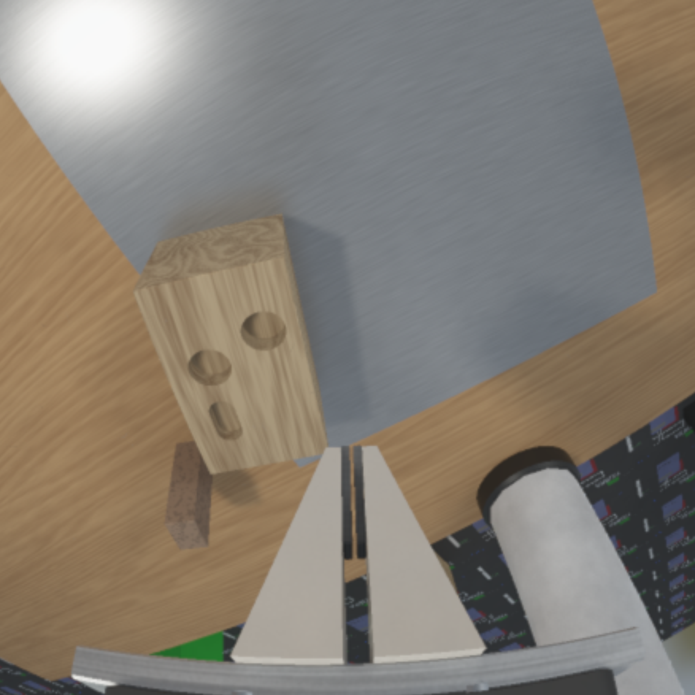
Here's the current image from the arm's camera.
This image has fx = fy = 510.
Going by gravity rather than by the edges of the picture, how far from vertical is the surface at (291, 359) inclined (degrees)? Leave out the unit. 90
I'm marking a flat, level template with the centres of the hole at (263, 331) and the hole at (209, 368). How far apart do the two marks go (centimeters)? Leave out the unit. 3.2
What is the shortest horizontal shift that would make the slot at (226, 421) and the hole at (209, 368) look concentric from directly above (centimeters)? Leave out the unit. 3.3
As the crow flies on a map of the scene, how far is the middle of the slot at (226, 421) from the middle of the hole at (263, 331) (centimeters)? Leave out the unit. 5.6
